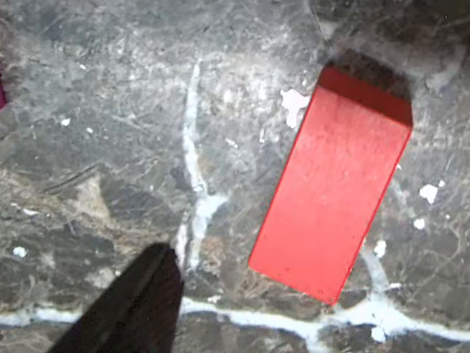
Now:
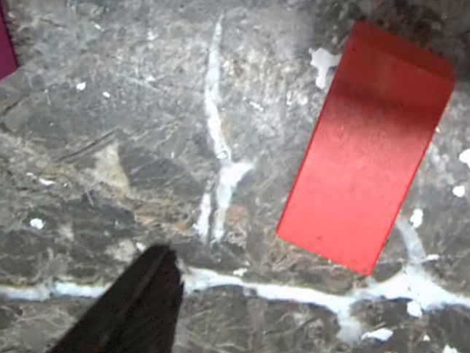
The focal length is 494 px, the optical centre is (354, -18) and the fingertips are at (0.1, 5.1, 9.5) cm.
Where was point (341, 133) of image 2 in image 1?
[309, 169]
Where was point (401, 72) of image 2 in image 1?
[366, 114]
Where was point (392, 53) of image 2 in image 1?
[357, 96]
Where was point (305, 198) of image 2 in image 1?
[275, 229]
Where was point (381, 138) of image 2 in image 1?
[345, 174]
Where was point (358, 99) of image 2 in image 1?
[325, 138]
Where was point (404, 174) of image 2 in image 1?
[367, 208]
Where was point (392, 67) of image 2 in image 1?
[357, 109]
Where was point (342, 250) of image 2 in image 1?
[309, 279]
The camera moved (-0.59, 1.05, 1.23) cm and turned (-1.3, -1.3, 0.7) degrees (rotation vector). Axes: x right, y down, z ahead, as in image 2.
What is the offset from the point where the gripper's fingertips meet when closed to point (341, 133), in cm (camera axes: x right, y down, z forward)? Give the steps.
Match in image 1: (309, 169)
Lens distortion: small, but non-square pixels can throw off triangulation
Depth by eye ≈ 13.0 cm
Right of the camera ≈ -0.3 cm
Down from the camera ≈ 3.7 cm
Offset = (right, down, depth) − fingertips = (-0.3, 3.7, 13.0) − (0.1, 5.1, 9.5) = (-0.4, -1.4, 3.5) cm
Between the fingers? no
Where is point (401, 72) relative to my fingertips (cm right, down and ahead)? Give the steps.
Match in image 1: (366, 114)
Lens distortion: small, but non-square pixels can throw off triangulation
Depth by eye ≈ 12.5 cm
Right of the camera ≈ 1.2 cm
Down from the camera ≈ 2.1 cm
Offset = (right, down, depth) − fingertips = (1.2, 2.1, 12.5) − (0.1, 5.1, 9.5) = (1.1, -3.0, 3.0) cm
Between the fingers? no
